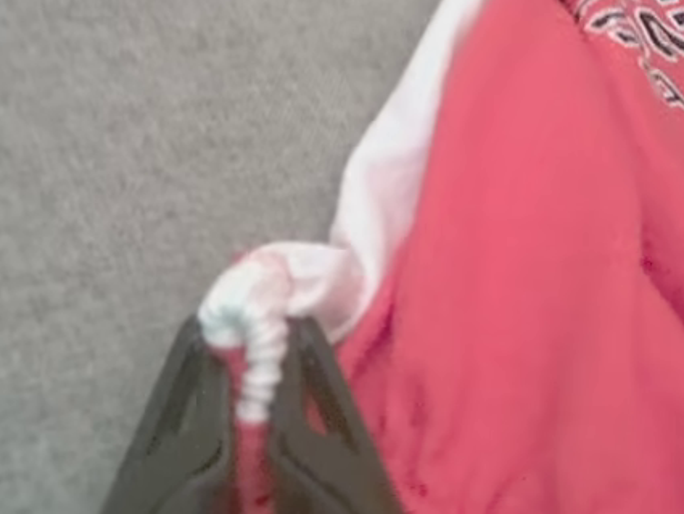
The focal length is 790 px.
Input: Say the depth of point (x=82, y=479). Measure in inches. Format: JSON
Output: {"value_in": 3.8}
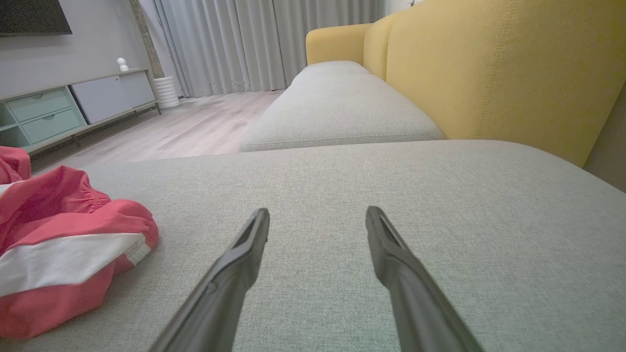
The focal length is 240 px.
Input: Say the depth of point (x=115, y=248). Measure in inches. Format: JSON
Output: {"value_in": 7.2}
